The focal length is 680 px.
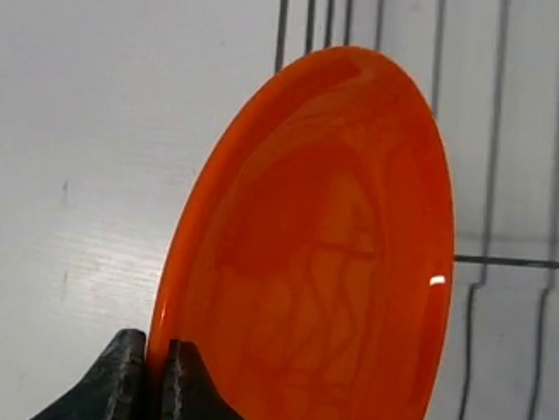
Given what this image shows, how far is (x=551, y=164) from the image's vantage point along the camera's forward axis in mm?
375

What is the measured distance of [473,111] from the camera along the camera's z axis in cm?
38.3

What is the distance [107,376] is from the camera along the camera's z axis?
11.0 cm

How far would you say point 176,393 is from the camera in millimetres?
103

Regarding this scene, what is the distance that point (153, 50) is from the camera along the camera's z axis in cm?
41.1

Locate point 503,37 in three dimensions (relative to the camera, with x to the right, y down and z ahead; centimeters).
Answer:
(11.6, -9.0, 38.7)

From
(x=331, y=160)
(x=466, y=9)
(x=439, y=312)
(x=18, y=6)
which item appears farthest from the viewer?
(x=18, y=6)

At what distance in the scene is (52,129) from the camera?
413 millimetres

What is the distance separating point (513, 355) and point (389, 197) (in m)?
0.195

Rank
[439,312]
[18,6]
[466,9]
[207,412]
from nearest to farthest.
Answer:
[207,412] < [439,312] < [466,9] < [18,6]

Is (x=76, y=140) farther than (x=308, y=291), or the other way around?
(x=76, y=140)

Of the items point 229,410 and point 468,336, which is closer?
point 229,410

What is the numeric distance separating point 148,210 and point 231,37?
11.2 centimetres

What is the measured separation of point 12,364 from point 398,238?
0.285m

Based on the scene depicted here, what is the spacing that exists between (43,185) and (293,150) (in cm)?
27.3

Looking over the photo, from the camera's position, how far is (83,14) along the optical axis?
16.52 inches

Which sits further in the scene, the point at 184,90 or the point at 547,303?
the point at 184,90

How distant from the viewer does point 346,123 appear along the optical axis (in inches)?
7.50

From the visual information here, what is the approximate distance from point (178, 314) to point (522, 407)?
0.285 m

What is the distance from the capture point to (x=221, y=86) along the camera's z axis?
403 mm

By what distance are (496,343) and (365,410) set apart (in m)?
0.180

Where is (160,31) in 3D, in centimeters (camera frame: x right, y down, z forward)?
(-7.2, -10.7, 41.2)

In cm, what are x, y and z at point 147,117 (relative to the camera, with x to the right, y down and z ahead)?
(-8.0, -5.5, 40.6)
